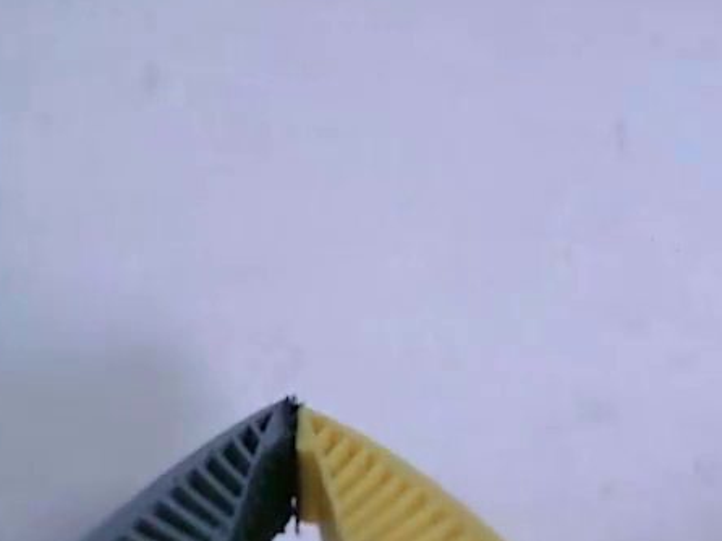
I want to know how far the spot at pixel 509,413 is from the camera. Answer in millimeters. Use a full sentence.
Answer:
The spot at pixel 509,413 lies at roughly 167 mm from the camera.
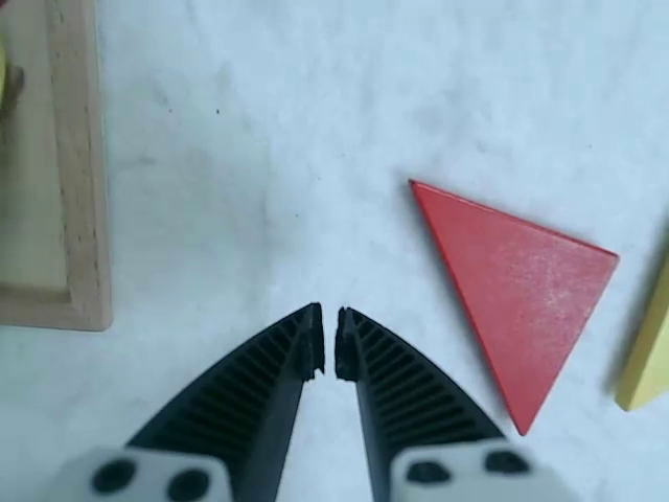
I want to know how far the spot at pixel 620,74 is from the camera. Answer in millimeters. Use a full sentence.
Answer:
The spot at pixel 620,74 lies at roughly 136 mm from the camera.
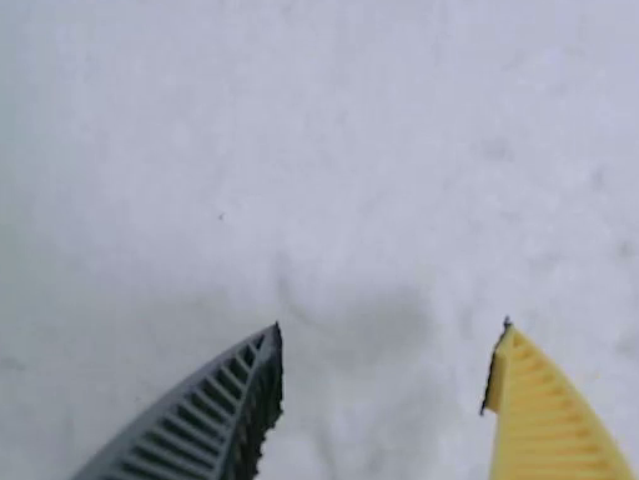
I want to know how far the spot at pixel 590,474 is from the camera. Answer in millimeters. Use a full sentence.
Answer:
The spot at pixel 590,474 lies at roughly 81 mm from the camera.
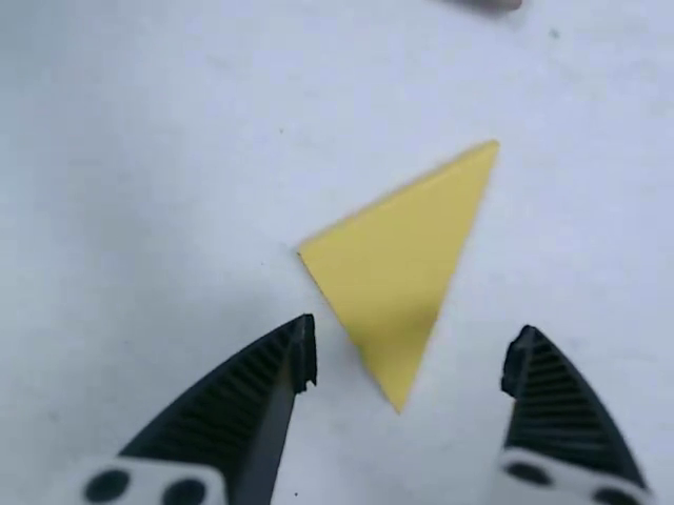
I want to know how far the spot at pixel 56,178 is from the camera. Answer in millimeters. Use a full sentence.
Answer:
The spot at pixel 56,178 lies at roughly 158 mm from the camera.
